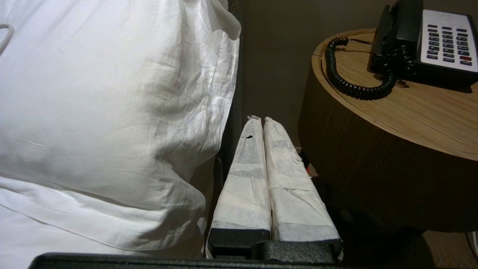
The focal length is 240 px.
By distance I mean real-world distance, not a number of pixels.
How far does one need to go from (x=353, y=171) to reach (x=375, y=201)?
5.8 cm

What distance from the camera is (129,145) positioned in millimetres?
239

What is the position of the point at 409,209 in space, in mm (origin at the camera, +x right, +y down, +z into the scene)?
(244, 109, 352)

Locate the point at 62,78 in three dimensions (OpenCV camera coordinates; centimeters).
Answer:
(-19.1, -6.0, 25.6)

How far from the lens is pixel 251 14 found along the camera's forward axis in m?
0.651

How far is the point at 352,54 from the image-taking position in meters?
0.469

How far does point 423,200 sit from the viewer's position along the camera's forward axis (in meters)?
0.331

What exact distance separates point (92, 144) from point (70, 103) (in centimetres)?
5.0

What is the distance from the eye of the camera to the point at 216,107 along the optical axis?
0.377 metres

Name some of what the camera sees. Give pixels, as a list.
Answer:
- handset [388,26]

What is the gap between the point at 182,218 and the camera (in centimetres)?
28.9

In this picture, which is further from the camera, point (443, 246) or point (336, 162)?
point (443, 246)

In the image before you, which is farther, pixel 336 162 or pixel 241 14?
pixel 241 14

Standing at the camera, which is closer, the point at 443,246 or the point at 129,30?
the point at 129,30

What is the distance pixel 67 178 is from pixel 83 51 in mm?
143

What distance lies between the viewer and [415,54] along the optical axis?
38.0cm

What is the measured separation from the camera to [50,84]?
9.88 inches

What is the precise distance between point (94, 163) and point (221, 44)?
0.827 feet
